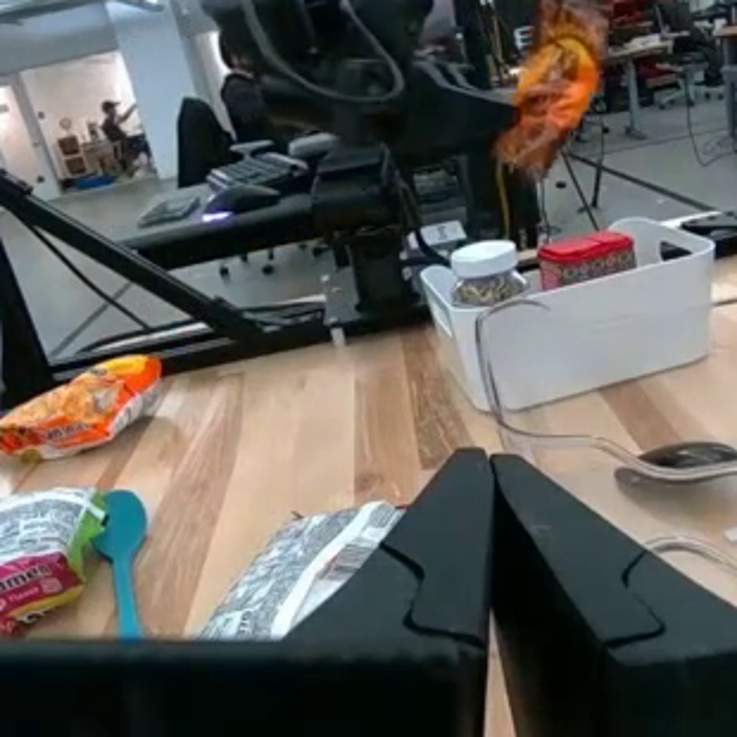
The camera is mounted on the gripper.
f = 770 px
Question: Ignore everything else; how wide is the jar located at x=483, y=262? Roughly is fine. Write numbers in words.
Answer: four centimetres

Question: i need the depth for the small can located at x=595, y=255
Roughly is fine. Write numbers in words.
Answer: fifty-eight centimetres

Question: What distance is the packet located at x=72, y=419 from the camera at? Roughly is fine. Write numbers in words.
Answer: sixty-one centimetres

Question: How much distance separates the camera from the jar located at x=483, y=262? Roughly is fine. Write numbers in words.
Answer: fifty-two centimetres

